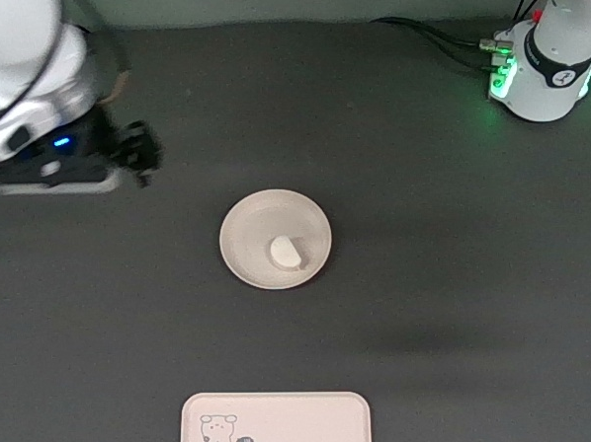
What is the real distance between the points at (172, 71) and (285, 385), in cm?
68.4
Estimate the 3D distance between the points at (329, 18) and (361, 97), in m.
0.209
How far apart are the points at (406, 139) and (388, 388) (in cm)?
48.9
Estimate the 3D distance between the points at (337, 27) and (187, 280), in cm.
62.9
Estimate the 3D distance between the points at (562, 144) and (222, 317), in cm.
71.5
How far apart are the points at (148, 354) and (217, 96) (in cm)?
53.8
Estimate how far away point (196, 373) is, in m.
1.085
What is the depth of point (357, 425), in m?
1.038
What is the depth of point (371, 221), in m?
1.169
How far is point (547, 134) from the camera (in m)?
1.215
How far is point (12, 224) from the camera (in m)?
1.200
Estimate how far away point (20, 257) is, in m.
1.175
